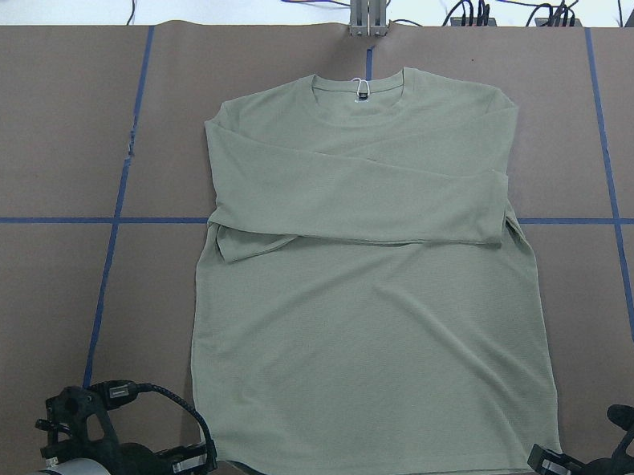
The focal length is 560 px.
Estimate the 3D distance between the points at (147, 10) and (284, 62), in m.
0.41
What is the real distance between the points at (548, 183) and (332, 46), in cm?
46.2
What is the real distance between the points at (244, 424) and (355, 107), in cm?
56.5
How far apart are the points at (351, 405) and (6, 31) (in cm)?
93.9
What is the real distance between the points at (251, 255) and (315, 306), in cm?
13.1
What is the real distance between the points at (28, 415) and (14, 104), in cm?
54.9
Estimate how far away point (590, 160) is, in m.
0.94
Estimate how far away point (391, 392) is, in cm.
80.0
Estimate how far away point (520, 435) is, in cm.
77.4
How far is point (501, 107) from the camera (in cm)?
96.2
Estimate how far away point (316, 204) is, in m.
0.89
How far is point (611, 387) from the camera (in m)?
0.81
